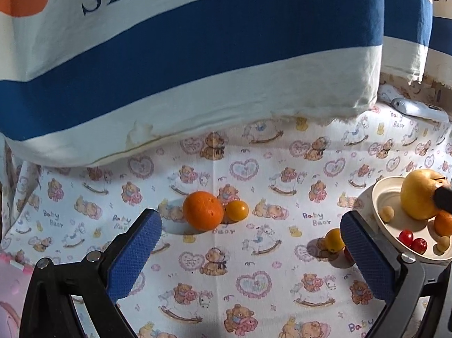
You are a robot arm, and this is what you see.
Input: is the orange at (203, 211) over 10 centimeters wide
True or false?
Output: false
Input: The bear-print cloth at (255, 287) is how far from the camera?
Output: The depth is 18.4 centimeters.
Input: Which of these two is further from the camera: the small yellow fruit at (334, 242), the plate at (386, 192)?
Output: The plate, it's more distant.
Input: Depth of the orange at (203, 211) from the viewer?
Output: 23.1 centimeters.
